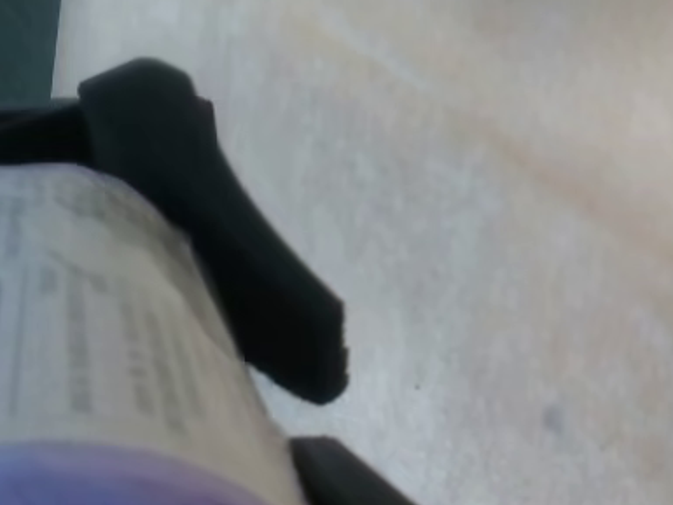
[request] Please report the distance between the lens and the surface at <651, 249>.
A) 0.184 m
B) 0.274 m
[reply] B
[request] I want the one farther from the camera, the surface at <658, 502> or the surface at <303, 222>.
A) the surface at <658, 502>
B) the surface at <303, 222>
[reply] B
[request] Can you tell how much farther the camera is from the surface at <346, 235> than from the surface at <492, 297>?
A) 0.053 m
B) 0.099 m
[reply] A
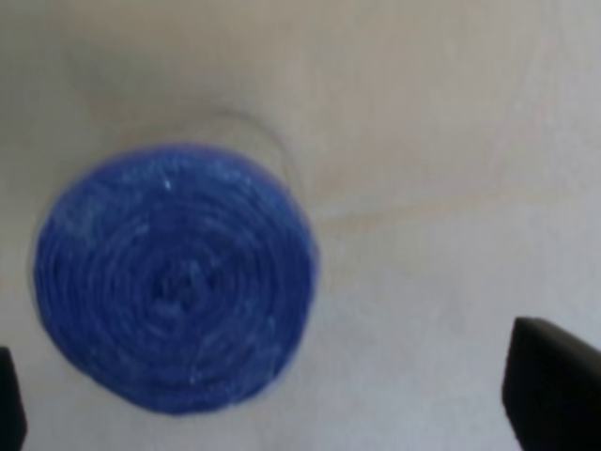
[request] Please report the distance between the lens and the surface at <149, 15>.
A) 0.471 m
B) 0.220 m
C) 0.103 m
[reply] B
